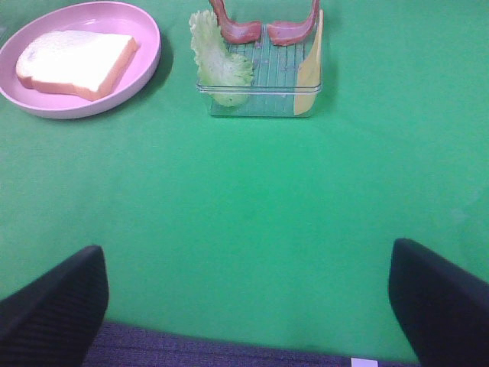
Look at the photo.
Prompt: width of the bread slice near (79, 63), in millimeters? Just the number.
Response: 130

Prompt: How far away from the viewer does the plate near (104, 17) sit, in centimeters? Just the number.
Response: 53.9

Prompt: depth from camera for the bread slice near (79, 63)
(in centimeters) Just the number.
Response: 46.2

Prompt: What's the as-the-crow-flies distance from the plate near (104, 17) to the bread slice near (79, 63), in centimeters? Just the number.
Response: 11.4

